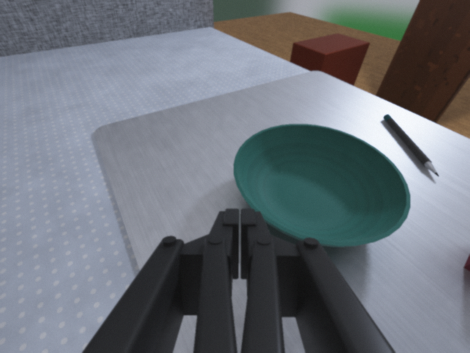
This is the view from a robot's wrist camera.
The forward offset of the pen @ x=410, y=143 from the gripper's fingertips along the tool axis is 19.1cm.
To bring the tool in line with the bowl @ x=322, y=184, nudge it right.
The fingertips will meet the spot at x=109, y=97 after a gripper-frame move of 21.1cm to the left, 8.8cm up and 28.8cm forward.
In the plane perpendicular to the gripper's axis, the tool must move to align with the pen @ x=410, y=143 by 20.8cm to the right and 2.5cm up.
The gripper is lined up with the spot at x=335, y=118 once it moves 13.8cm to the right and 5.5cm up.
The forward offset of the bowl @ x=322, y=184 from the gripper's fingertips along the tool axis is 13.0cm.
